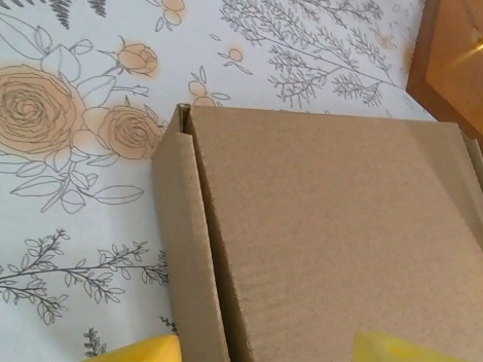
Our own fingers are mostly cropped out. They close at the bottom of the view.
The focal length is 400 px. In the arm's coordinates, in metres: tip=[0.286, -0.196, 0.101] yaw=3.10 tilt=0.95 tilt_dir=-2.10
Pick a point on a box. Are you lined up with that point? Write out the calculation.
Box: at (314, 230)
Going straight down, the gripper lands at: (152, 354)
Offset right in the image: about 0.049 m
Offset up in the image: about 0.048 m
Image right, in the arm's axes = (cos(yaw), sin(yaw)) = (cos(3.10), sin(3.10)) = (-0.999, 0.042)
Image up, in the arm's axes = (-sin(yaw), cos(yaw)) = (-0.042, -0.999)
Move = offset right * image right + offset up * image up = 0.049 * (-0.999, 0.042) + 0.048 * (-0.042, -0.999) = (-0.051, -0.046) m
Goal = tip + move = (0.286, -0.196) + (-0.051, -0.046) = (0.235, -0.242) m
Distance to move = sqrt((-0.051)^2 + (-0.046)^2) = 0.069 m
Lined up (within 0.02 m)? 0.069 >= 0.02, so no
